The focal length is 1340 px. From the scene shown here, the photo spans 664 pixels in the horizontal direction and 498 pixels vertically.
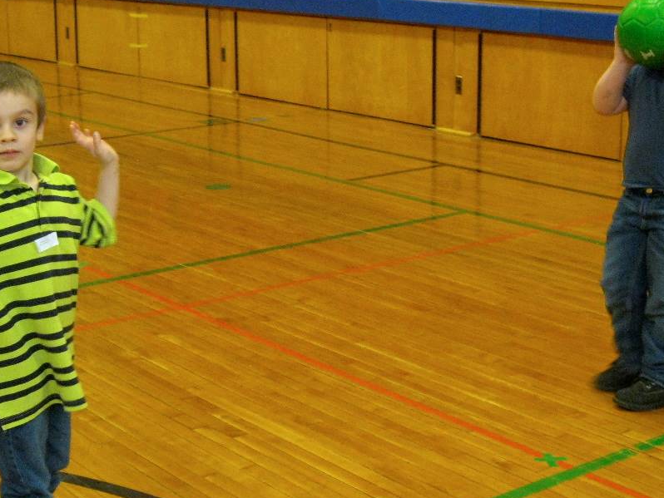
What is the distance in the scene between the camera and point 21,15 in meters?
13.4

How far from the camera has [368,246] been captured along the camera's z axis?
5972 millimetres

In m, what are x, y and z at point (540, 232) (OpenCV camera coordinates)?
(0.96, -0.08, 6.17)

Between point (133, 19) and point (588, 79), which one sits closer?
point (588, 79)

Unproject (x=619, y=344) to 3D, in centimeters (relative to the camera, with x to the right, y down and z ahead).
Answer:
(89, 29, 412)

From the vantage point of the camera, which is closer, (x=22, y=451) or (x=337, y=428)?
(x=22, y=451)

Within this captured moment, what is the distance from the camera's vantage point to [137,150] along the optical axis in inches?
328

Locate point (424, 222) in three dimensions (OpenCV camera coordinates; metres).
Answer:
(0.44, -0.13, 6.39)

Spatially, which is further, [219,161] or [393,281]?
[219,161]

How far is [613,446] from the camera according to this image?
3781mm

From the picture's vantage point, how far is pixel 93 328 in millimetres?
4875

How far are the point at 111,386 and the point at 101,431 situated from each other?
0.39 m

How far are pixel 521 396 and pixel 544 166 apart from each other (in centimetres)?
361

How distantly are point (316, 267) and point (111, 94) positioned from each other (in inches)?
218

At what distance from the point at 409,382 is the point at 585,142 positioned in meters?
3.85

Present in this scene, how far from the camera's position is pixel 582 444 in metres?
3.80

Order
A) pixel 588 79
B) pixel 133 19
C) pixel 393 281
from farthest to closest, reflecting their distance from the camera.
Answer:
1. pixel 133 19
2. pixel 588 79
3. pixel 393 281

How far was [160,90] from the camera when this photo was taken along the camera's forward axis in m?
10.9

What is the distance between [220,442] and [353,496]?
1.71 feet

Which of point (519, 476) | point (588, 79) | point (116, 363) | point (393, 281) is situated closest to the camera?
point (519, 476)

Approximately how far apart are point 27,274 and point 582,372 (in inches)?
88.1

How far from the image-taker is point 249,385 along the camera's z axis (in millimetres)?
4298

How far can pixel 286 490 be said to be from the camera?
3526 millimetres
